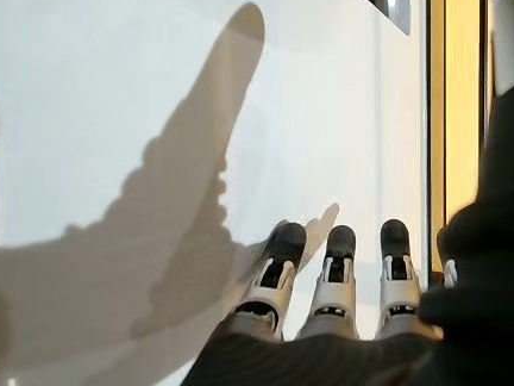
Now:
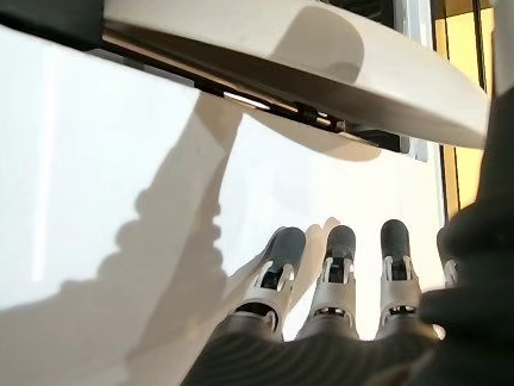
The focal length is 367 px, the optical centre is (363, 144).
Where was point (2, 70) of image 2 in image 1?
out of view
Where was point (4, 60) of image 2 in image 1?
out of view
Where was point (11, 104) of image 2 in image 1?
out of view
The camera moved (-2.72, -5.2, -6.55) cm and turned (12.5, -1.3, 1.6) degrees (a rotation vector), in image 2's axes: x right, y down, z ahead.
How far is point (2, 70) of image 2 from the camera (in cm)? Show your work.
Same point in image 1: out of view, so can't triangulate
Depth by eye ≈ 8.3 cm
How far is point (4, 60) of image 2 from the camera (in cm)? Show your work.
Same point in image 1: out of view, so can't triangulate
Depth by eye ≈ 8.3 cm
